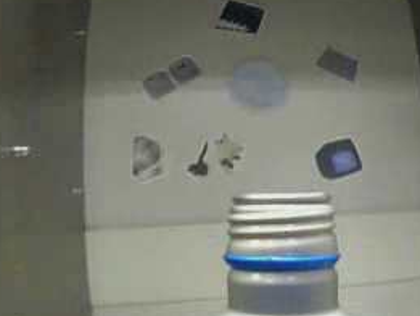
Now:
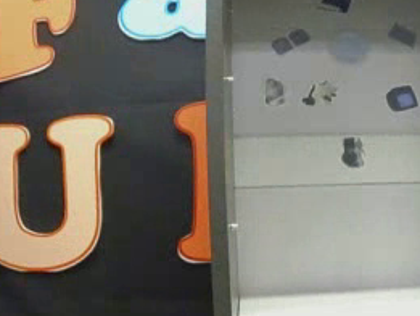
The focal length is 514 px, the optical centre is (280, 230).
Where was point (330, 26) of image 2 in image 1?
[232, 53]
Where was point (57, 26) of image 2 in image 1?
out of view
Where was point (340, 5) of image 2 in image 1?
[247, 22]
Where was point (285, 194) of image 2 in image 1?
[167, 311]
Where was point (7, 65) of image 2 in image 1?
out of view
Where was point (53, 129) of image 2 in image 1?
out of view
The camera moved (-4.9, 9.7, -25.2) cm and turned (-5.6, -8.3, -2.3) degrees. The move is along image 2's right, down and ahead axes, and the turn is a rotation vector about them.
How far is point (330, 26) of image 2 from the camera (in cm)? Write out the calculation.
In image 1: (232, 53)
Lens distortion: too large to triangulate
Estimated depth ≈ 74.9 cm
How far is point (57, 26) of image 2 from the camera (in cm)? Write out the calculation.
In image 1: out of view, so can't triangulate
Estimated depth ≈ 89.8 cm
